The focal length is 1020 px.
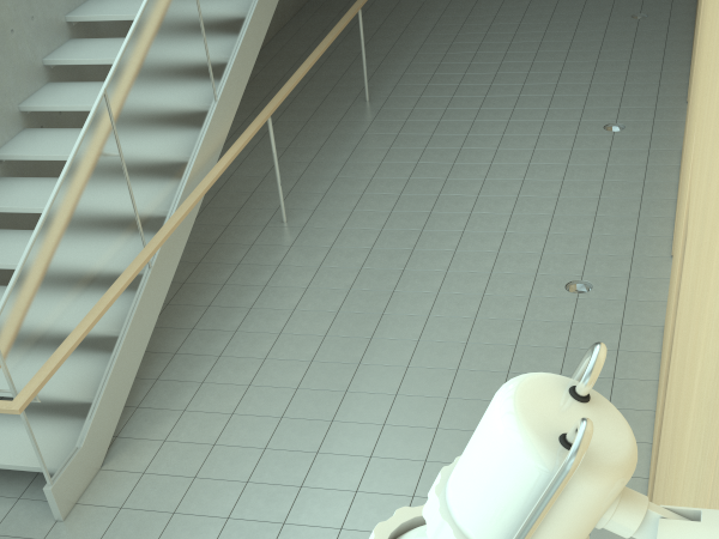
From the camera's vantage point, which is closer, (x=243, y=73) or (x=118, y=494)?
(x=118, y=494)

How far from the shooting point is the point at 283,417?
630cm

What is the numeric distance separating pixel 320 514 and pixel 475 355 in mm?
1779

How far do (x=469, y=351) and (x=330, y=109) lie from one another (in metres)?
4.79

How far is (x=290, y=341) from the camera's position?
7.10 meters

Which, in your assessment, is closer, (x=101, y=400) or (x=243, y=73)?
(x=101, y=400)

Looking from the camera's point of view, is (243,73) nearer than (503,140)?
Yes

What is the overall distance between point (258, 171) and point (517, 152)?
2270mm

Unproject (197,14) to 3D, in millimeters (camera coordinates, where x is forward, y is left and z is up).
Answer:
(7534, 1046, 1548)

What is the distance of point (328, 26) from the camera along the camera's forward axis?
1349 centimetres

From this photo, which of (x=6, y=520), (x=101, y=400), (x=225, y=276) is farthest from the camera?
(x=225, y=276)

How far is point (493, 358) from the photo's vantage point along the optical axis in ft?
21.9

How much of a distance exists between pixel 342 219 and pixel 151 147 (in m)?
2.24

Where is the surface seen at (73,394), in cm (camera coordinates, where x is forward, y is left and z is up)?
(581, 160, -67)

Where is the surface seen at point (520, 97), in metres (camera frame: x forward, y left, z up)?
(10.79, -1.55, 1.54)

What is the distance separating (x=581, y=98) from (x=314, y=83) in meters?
2.82

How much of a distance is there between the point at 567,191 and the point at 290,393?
3.37m

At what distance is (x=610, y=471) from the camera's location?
1.43ft

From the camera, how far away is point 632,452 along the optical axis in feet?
1.48

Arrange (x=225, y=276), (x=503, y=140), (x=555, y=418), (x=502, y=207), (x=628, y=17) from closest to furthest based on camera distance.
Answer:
1. (x=555, y=418)
2. (x=225, y=276)
3. (x=502, y=207)
4. (x=503, y=140)
5. (x=628, y=17)

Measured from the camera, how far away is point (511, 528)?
17.6 inches

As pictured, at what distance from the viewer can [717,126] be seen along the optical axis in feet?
6.28

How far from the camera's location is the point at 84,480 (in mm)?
5825
